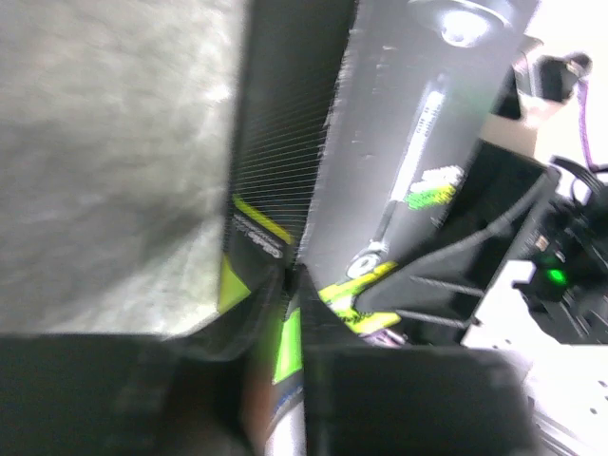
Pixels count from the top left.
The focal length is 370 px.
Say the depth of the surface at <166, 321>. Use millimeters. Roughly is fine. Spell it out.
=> One hundred seventy-five millimetres.
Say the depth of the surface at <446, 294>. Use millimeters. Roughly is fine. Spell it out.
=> Two hundred twenty-five millimetres.
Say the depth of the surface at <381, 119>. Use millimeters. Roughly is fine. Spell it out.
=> One hundred twenty-eight millimetres.
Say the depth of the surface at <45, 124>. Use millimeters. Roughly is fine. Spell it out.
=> Ninety-three millimetres.
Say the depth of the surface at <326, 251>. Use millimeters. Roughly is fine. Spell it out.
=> One hundred fifty-two millimetres.
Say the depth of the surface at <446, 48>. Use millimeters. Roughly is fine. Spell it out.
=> One hundred twenty-eight millimetres.
